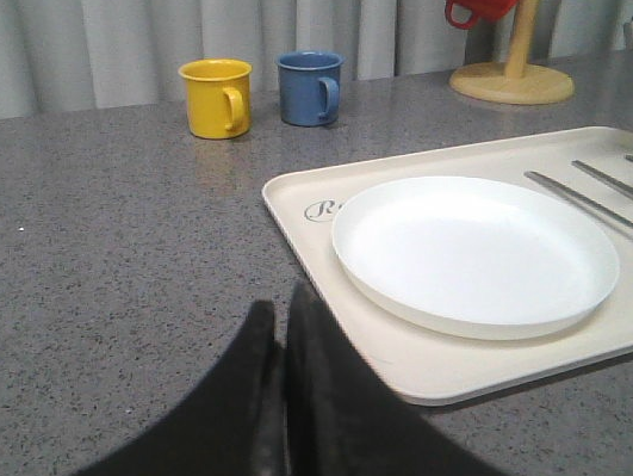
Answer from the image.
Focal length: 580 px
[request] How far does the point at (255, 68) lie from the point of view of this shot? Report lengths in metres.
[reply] 0.749
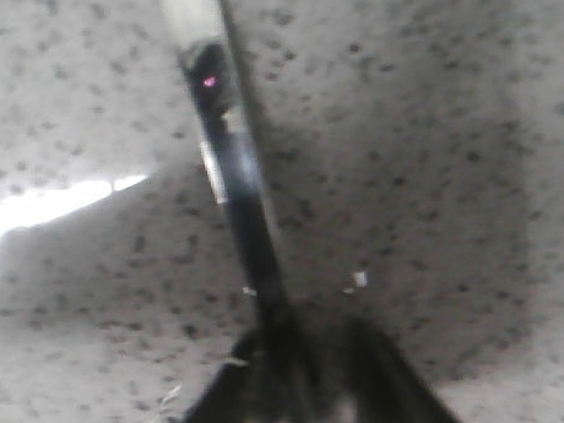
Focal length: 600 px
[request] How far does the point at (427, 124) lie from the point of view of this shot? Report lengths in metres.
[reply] 0.110
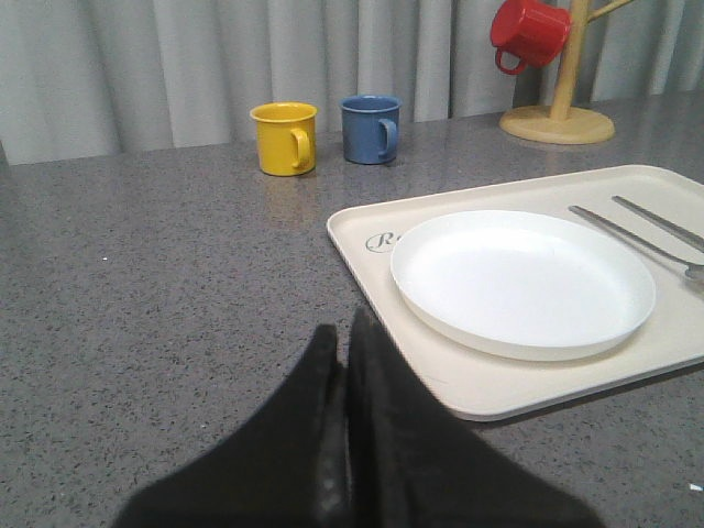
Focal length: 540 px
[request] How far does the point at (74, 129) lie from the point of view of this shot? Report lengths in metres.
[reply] 0.677
